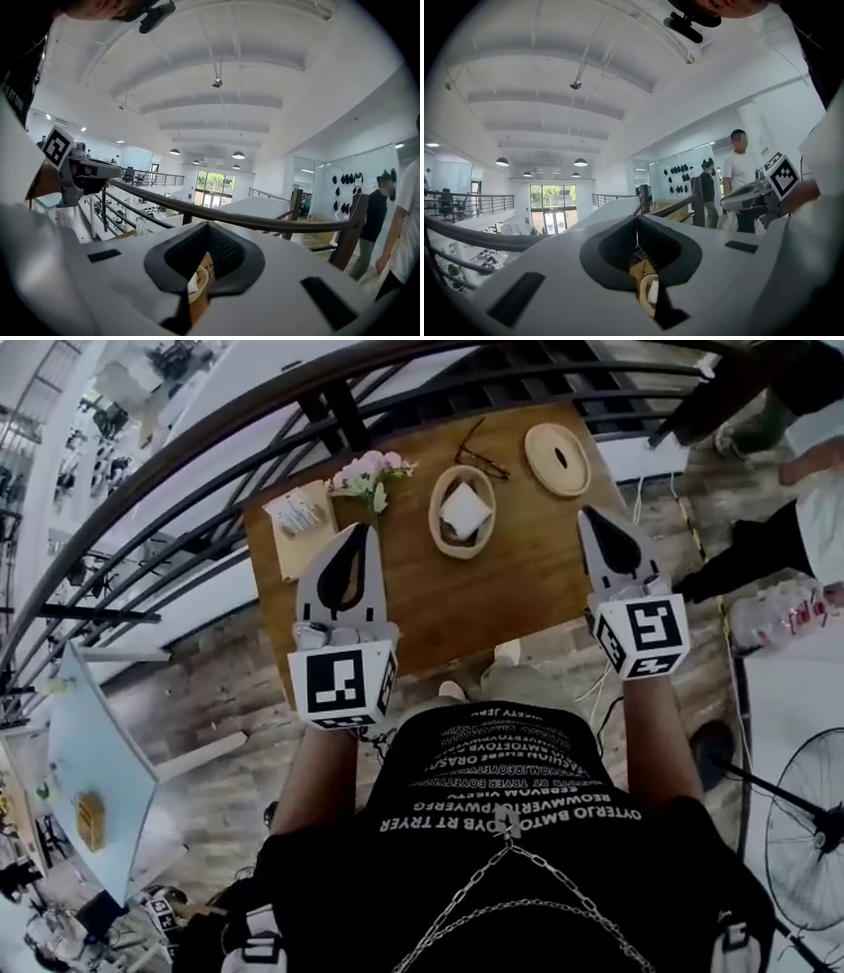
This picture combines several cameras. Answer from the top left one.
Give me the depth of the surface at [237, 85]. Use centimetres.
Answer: 207.2
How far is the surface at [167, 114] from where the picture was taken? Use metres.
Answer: 3.781
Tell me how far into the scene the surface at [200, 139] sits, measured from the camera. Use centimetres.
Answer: 553.0
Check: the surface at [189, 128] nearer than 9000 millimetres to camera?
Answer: yes
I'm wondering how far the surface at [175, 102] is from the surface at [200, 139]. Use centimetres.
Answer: 264.2
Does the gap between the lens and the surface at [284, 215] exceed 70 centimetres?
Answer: yes
